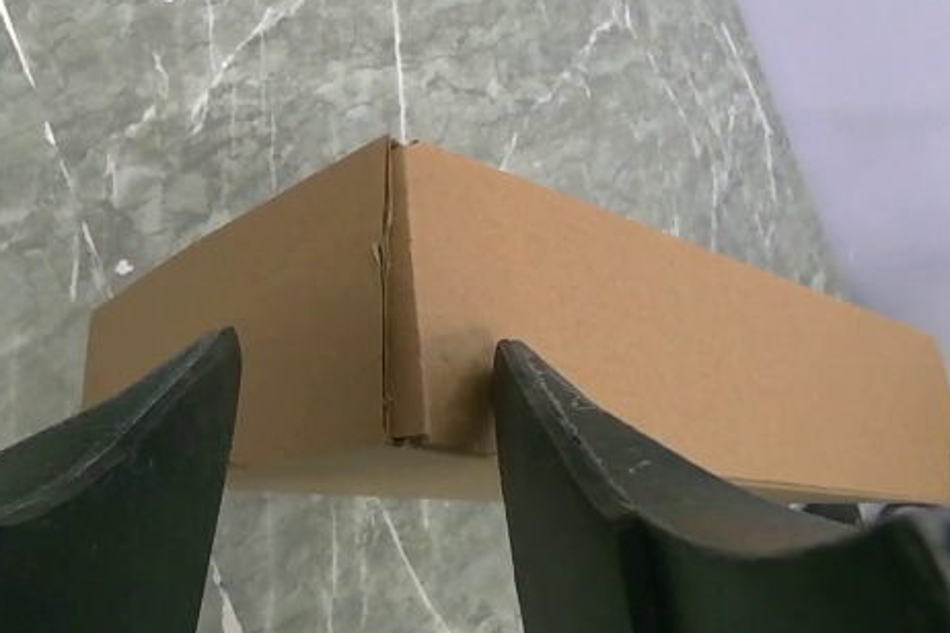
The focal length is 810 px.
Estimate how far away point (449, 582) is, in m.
0.363
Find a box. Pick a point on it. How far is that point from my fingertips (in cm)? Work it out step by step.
Where the fingertips would meet: at (364, 353), depth ≈ 14.9 cm
Box: at (373, 284), depth ≈ 15.8 cm
Ahead = object depth - fingertip depth = 15.8 - 14.9 = 0.9 cm
Right of the fingertips ≈ 0.1 cm
Down from the fingertips ≈ -1.2 cm
Distance = √(ahead² + right² + down²) = √(0.9² + 0.1² + (-1.2)²) = 1.5 cm
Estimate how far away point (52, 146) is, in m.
0.300
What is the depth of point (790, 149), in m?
0.686
